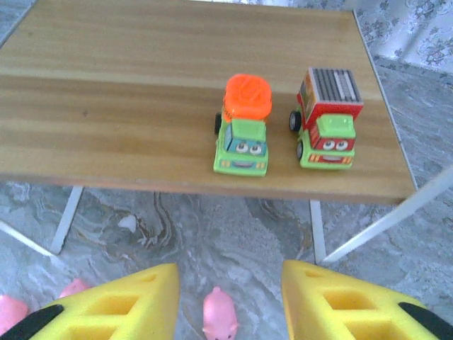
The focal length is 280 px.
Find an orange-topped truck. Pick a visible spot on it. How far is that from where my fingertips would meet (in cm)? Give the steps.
Where the fingertips would meet: at (230, 275), depth ≈ 9.3 cm
Orange-topped truck: at (243, 134), depth ≈ 14.0 cm
Forward = object depth - fingertip depth = 14.0 - 9.3 = 4.7 cm
Right of the fingertips ≈ 0.7 cm
Down from the fingertips ≈ -5.3 cm
Distance = sqrt(forward^2 + right^2 + down^2) = sqrt(4.7^2 + 0.7^2 + (-5.3)^2) = 7.1 cm
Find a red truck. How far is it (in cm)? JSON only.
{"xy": [327, 127], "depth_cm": 14.4}
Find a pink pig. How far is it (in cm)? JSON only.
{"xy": [220, 315], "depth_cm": 24.2}
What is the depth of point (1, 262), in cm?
28.0
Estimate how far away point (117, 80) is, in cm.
19.7
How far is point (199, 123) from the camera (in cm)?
17.9
